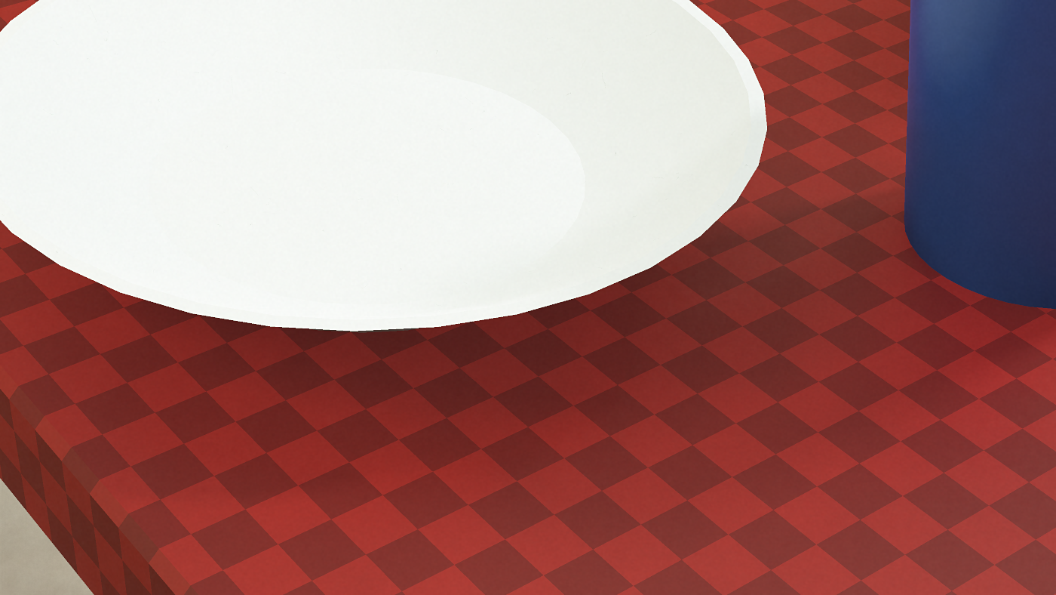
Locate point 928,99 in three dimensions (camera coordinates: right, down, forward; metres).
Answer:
(0.073, -0.036, 0.350)

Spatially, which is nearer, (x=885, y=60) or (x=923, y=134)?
(x=923, y=134)

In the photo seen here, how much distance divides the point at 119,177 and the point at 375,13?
0.078m

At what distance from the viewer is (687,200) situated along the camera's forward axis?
35.1 centimetres

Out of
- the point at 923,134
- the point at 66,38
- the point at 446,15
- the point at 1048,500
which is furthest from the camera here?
the point at 446,15

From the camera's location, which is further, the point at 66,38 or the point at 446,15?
the point at 446,15

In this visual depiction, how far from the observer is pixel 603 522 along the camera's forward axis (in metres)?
0.308

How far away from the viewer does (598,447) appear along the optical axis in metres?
0.323

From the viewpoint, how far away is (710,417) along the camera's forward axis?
0.331 metres

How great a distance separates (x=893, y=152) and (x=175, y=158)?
0.148m

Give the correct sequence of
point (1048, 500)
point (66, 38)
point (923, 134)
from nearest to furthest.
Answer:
point (1048, 500) → point (923, 134) → point (66, 38)

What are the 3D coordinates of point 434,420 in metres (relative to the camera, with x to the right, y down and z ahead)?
(-0.016, 0.021, 0.327)

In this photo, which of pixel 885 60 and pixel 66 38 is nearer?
pixel 66 38

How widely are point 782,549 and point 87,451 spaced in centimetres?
11.5

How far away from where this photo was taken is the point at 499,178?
15.05 inches

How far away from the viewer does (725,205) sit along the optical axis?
1.119 ft

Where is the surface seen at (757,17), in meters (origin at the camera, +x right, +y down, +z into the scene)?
(0.054, -0.065, 0.450)

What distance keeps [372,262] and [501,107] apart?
6.2cm

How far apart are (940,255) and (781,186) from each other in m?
0.040

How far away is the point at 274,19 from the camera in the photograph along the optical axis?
0.418 meters

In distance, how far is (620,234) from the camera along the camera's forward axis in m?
0.354

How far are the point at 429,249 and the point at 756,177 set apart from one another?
0.074 metres

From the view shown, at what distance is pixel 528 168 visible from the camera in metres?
0.385
